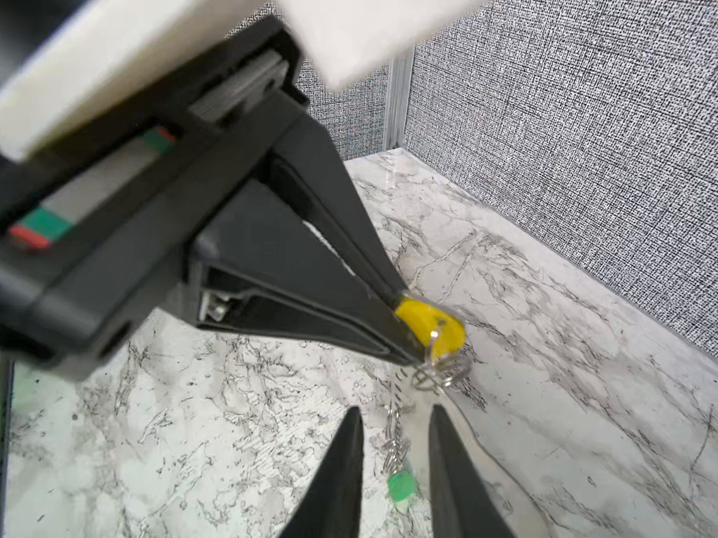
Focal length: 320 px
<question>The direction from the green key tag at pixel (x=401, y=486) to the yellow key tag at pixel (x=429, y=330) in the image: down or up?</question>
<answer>up</answer>
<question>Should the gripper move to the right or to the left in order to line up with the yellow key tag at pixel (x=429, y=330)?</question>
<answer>right</answer>
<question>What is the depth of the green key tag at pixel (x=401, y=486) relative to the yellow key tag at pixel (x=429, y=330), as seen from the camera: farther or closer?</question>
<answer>farther</answer>
